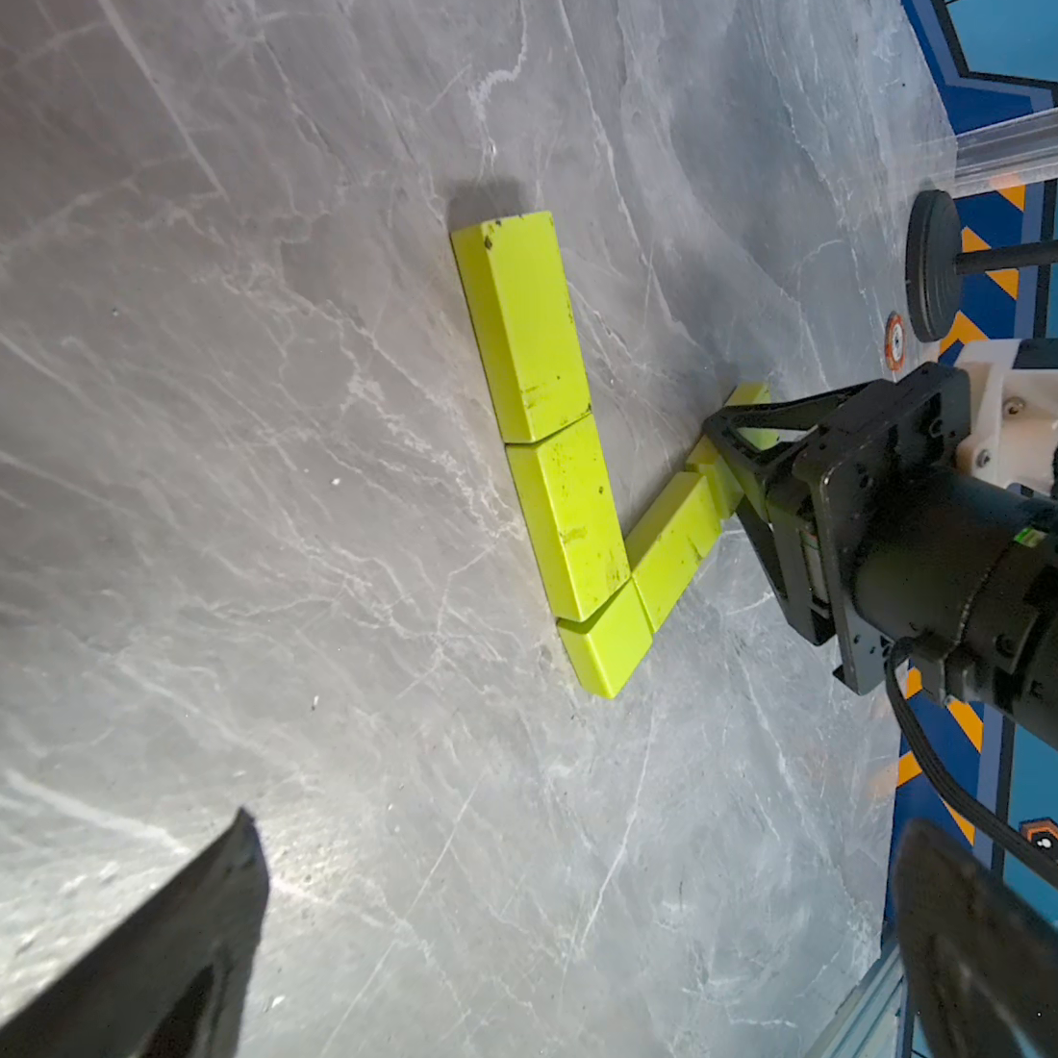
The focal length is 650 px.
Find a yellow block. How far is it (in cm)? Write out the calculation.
Location: (507, 254)
Opposite edges: (477, 339), (572, 317)
Size in pixels = √((572 − 477)² + (339 − 317)²) = 98 px
Physical size ≈ 3.0 cm
Depth = focal length × physical size ÷ size in pixels = 650 × 3.0 ÷ 98 = 19.9 cm
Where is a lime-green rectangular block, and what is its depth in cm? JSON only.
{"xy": [610, 642], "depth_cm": 23.0}
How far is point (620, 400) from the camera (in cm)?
24.9
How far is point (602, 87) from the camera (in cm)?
23.2
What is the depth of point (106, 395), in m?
0.127
